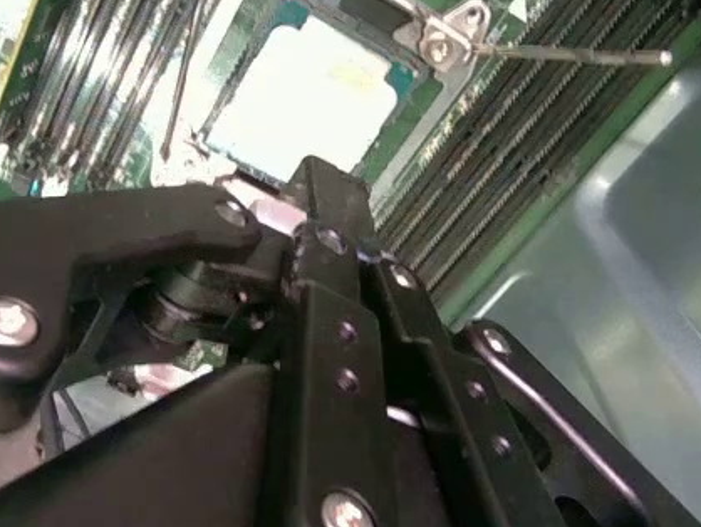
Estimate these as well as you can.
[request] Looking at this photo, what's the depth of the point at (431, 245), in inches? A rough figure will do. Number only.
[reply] 9
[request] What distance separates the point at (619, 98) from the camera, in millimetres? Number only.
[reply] 212
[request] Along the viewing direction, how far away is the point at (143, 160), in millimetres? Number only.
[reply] 215
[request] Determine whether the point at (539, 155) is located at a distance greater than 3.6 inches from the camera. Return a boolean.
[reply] True
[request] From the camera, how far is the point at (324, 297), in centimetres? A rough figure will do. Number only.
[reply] 10
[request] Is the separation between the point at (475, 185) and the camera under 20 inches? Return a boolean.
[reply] True
